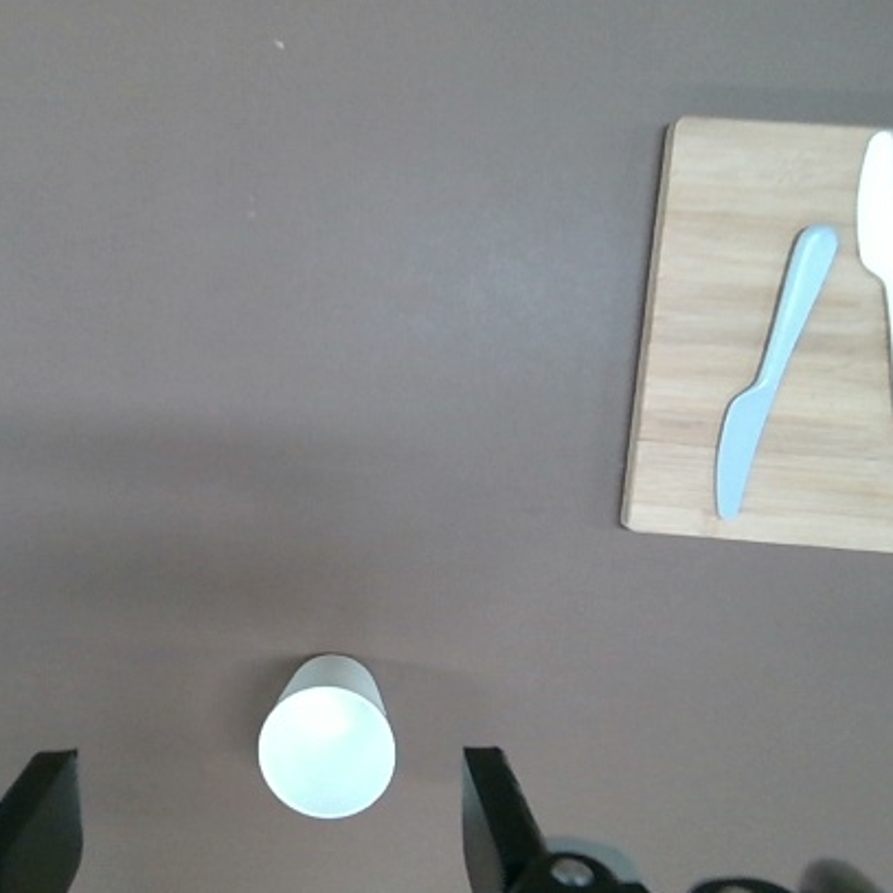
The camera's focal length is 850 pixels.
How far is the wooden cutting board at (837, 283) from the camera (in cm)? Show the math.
Physical span ≈ 23.9 cm
Edge pixels: (821, 545), (847, 129)
Span in the image = √((847 − 821)² + (545 − 129)²) = 417 px
Depth = focal length × physical span / span in the image = 850 × 23.9 / 417 = 48.7 cm
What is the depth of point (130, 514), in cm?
53.9
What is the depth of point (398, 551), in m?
0.53
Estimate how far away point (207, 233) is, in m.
0.51
